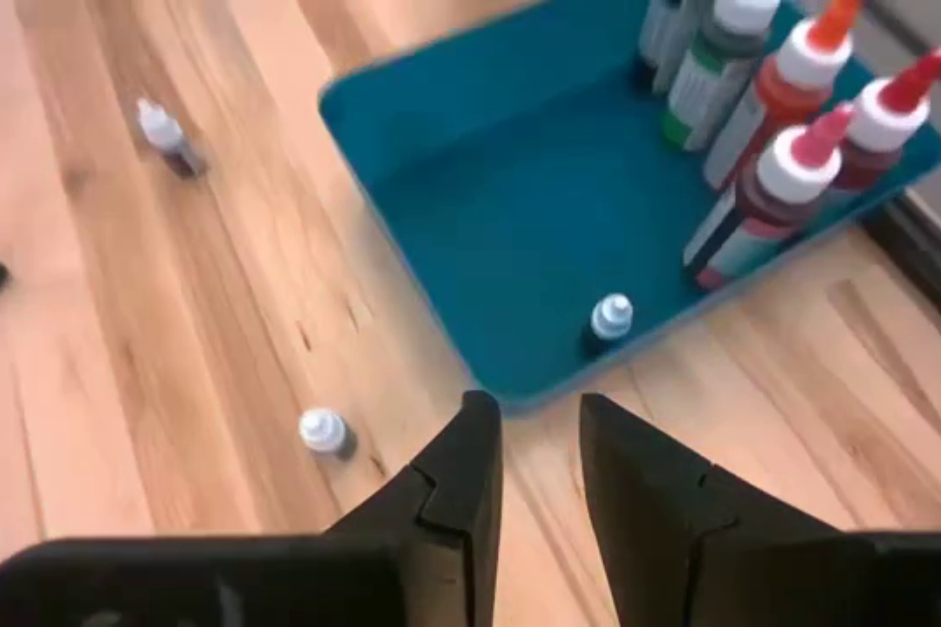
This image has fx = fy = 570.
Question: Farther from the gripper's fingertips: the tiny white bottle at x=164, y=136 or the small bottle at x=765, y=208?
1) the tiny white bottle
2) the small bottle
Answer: 1

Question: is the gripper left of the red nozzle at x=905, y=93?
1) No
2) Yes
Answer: 2

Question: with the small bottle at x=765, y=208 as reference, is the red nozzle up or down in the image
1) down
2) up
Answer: 2

